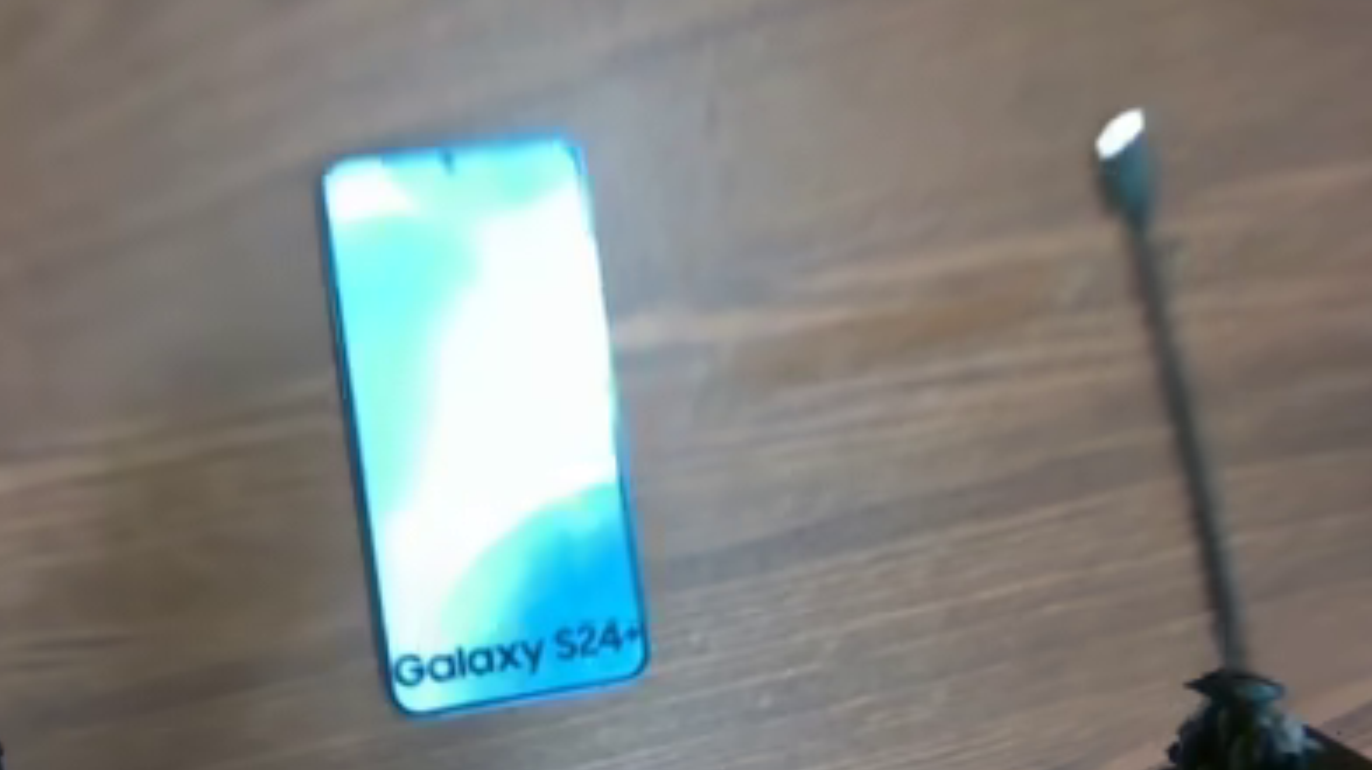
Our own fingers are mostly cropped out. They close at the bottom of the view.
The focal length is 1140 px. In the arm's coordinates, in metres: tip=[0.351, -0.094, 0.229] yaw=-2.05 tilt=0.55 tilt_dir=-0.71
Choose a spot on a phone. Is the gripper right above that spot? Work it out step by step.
Phone: at (463, 253)
Going straight down, the gripper lands at: (439, 536)
Gap right in the image: about 0.005 m
Gap up in the image: about 0.081 m
Image right, in the arm's axes = (cos(yaw), sin(yaw)) = (cos(-2.05), sin(-2.05)) = (-0.461, -0.887)
Image up, in the arm's axes = (-sin(yaw), cos(yaw)) = (0.887, -0.461)
Move = gap right * image right + gap up * image up = 0.005 * (-0.461, -0.887) + 0.081 * (0.887, -0.461) = (0.070, -0.042) m
Goal = tip + move = (0.351, -0.094) + (0.070, -0.042) = (0.421, -0.136) m
Length of the move = sqrt(0.070^2 + (-0.042)^2) = 0.082 m
Lined up (within 0.02 m)? 0.082 >= 0.02, so no
